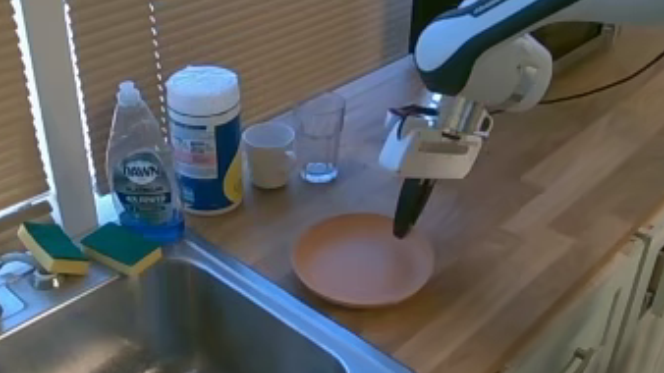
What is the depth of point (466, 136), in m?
1.105
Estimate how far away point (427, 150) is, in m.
1.060
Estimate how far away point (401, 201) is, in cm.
111.6
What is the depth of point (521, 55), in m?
0.942
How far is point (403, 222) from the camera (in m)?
1.119
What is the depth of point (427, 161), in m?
1.072
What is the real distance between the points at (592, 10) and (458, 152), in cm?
34.9
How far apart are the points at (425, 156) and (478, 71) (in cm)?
17.6
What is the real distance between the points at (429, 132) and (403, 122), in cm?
4.6
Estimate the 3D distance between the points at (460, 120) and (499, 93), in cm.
10.6
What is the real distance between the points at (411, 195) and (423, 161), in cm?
6.1
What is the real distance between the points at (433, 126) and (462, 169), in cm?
13.6
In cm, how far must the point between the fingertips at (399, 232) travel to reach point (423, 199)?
6.0
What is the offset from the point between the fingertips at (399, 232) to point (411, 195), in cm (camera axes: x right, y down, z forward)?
1.1, -5.5, -3.3
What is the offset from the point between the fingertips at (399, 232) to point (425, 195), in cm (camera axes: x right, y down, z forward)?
3.4, -5.4, -1.5
